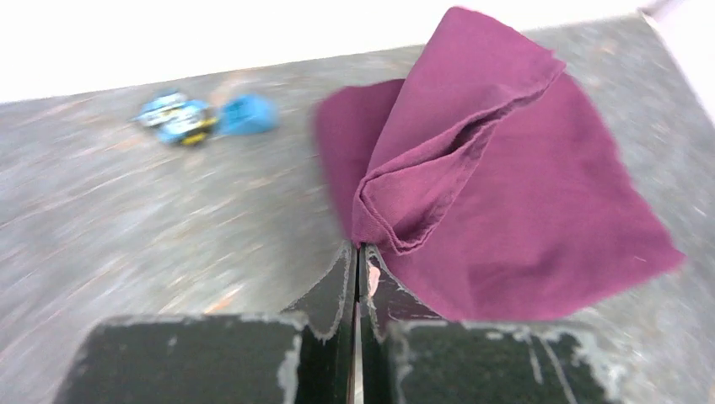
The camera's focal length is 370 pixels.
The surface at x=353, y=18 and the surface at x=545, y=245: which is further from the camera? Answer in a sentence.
For the surface at x=353, y=18 versus the surface at x=545, y=245, the deeper object is the surface at x=353, y=18.
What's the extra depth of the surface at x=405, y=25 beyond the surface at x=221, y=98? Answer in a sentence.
Relative to the surface at x=221, y=98, the surface at x=405, y=25 is further back by 0.088 m.
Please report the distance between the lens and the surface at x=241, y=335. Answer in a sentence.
Looking through the camera, the surface at x=241, y=335 is about 0.032 m away.
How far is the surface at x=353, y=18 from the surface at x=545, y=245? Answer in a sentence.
The 3D distance between the surface at x=353, y=18 and the surface at x=545, y=245 comes to 0.377 m.
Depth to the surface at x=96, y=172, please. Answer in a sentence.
In camera coordinates, the surface at x=96, y=172 has a depth of 0.382 m.
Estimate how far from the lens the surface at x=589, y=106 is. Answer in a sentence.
The distance between the lens and the surface at x=589, y=106 is 0.495 m.
